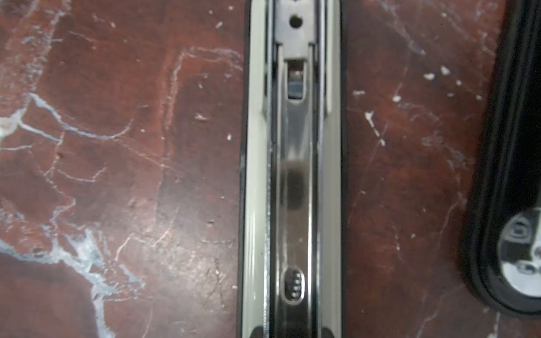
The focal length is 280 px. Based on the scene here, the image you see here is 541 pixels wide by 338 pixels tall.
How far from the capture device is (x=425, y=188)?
102mm

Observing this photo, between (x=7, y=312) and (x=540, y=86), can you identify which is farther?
(x=7, y=312)

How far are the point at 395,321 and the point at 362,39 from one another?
0.103 m

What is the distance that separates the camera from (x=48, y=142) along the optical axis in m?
0.120

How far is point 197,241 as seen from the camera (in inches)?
4.39

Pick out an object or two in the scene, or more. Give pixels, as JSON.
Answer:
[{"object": "opened stapler", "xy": [293, 172]}]

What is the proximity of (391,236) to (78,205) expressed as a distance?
126 millimetres

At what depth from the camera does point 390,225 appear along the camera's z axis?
0.340ft

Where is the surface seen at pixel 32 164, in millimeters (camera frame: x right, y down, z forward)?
(-97, -1, 120)

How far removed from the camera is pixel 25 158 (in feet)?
0.395

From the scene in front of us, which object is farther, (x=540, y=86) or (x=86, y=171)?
(x=86, y=171)

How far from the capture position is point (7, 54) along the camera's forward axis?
123mm

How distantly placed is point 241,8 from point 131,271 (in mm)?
108

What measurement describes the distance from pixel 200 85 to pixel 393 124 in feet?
0.253

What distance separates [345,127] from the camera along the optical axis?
10.3 centimetres

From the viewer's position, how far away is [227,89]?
112 millimetres

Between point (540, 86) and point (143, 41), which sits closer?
point (540, 86)

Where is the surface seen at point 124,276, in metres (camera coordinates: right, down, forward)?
(-0.059, 0.041, 0.114)
